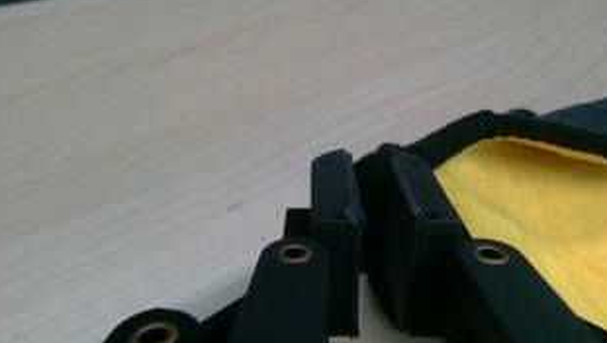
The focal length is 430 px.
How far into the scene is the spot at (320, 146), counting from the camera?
28.0cm

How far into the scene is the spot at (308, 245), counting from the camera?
7.4cm

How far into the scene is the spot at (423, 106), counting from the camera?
31.5cm

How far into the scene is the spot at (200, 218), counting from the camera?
23.7cm

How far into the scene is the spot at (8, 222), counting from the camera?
22.6cm

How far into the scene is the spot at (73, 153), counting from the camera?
25.8cm

